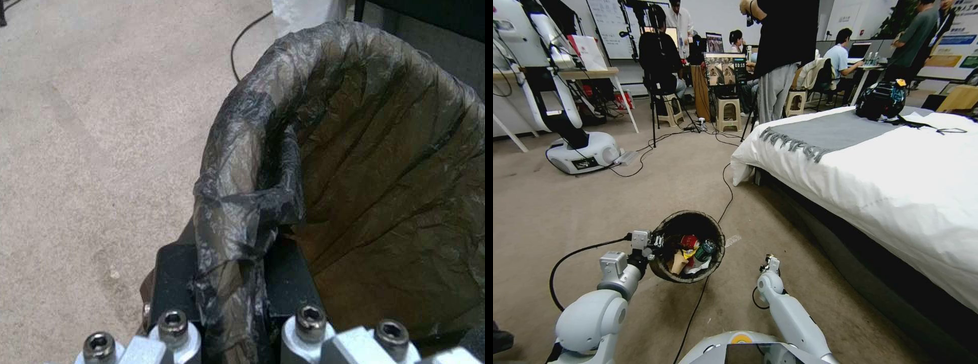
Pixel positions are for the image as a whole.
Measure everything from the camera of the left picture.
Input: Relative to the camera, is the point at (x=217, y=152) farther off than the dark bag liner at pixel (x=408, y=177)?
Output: no
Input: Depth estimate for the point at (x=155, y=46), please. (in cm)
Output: Estimated at 129.3 centimetres.
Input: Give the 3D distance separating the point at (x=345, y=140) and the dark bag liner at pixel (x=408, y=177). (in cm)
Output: Around 3.7 centimetres.
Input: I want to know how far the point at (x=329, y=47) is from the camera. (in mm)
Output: 176 millimetres from the camera.
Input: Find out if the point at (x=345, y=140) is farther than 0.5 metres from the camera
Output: no
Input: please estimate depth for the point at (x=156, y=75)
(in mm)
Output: It's about 1169 millimetres away.
